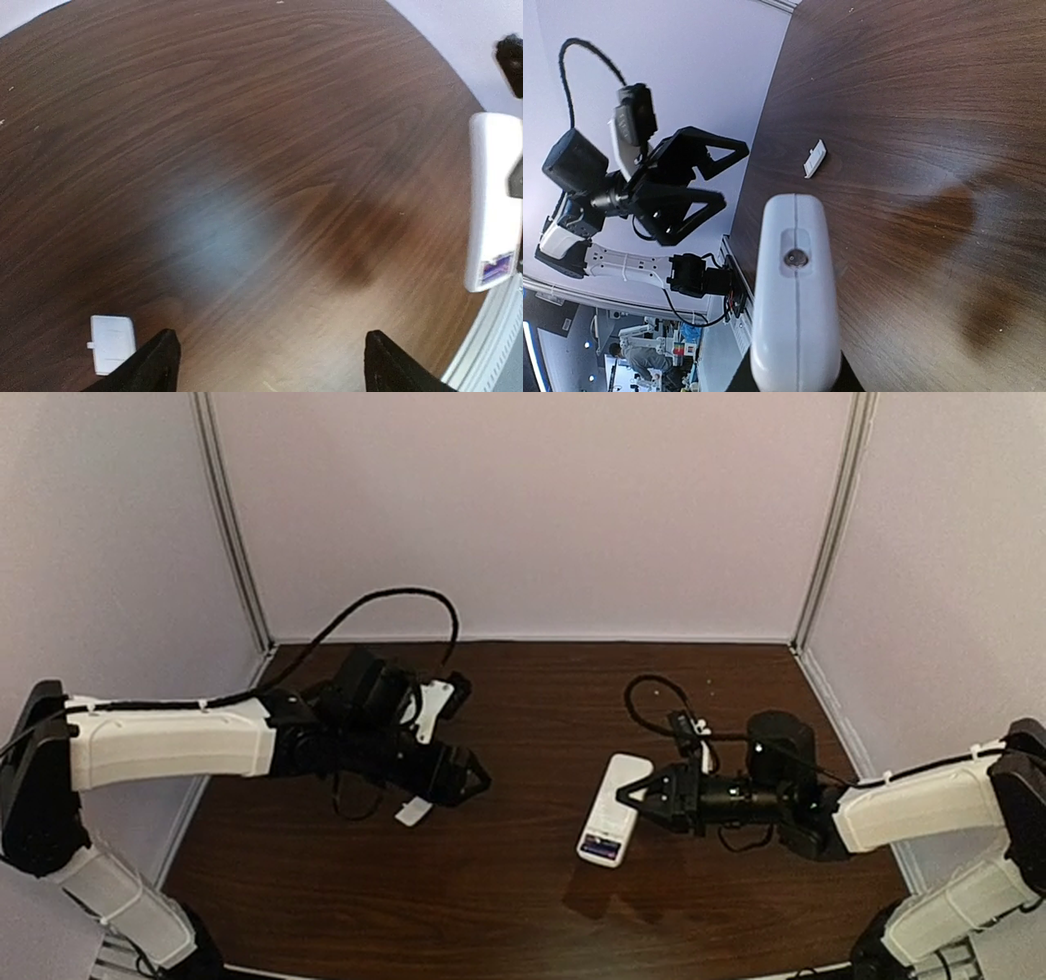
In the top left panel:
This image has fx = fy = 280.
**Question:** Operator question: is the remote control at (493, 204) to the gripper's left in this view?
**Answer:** no

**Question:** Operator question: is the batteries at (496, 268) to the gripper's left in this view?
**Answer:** no

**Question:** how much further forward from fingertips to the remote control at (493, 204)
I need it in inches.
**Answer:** 2.8 in

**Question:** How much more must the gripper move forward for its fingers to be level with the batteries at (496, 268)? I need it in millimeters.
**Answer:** 63 mm

